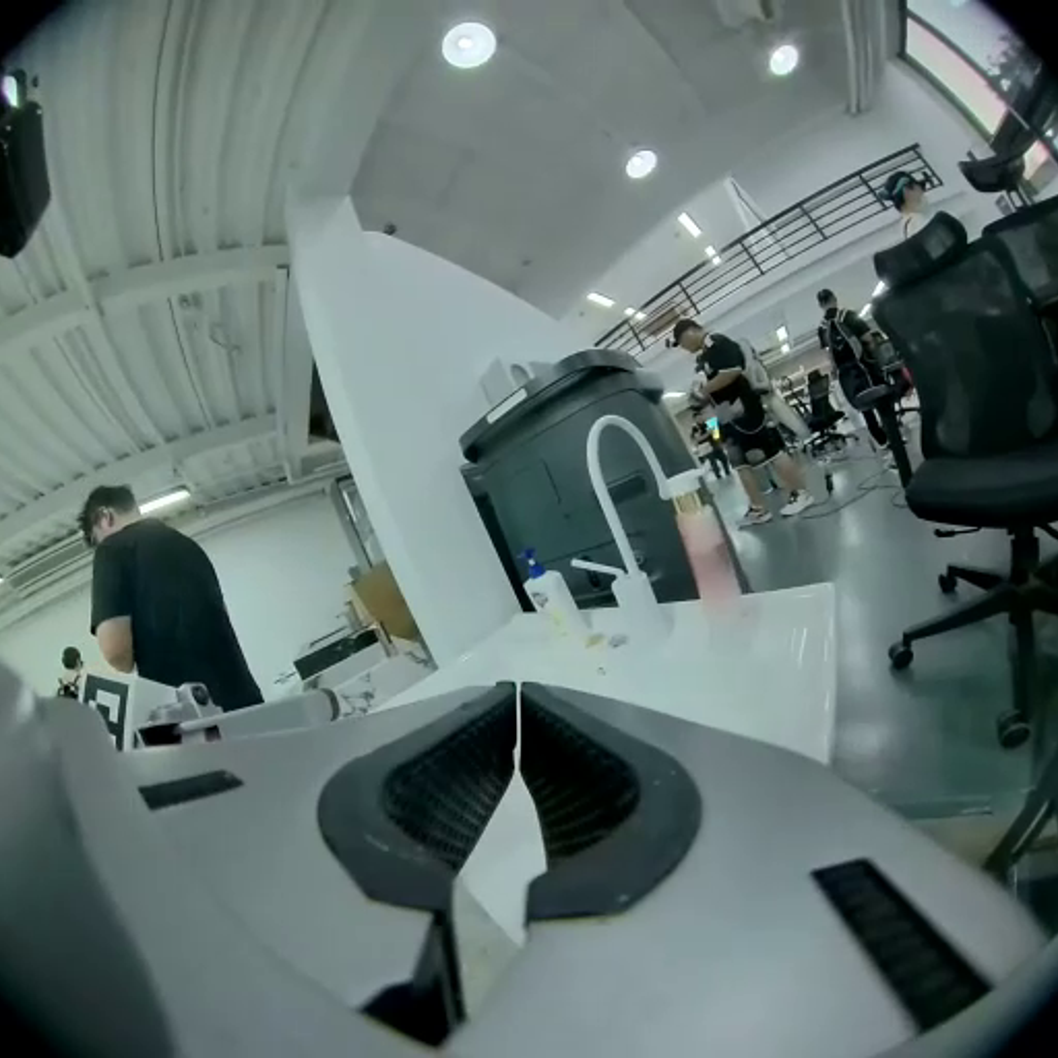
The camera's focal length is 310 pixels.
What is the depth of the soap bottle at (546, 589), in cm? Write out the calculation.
Real span ≈ 19.1 cm
Opposite edges: (527, 550), (570, 637)
Apparent span = √((570 - 527)² + (637 - 550)²) = 97 px
Depth = focal length × real span / apparent span = 310 × 19.1 / 97 = 61.0 cm
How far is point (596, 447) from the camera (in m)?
0.438
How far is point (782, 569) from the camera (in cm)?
135.7
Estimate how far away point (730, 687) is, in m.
0.278
